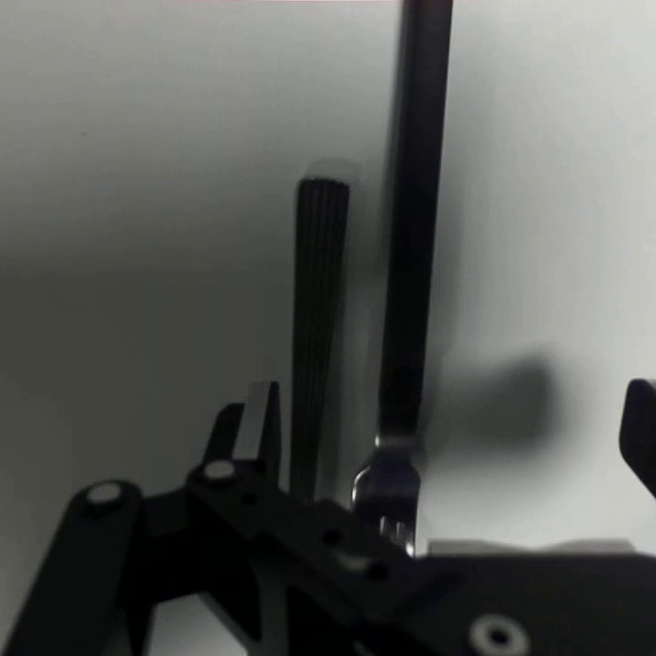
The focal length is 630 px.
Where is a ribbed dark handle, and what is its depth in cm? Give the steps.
Position in the image: (321, 302)
Endpoints: (292, 336), (338, 338)
Size in pixels = √((338 − 292)² + (338 − 336)²) = 46 px
Physical size ≈ 1.3 cm
Distance = focal length × physical size / size in pixels = 630 × 1.3 / 46 = 17.8 cm
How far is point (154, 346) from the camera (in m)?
0.177
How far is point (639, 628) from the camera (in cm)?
7.6
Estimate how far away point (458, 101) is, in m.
0.160
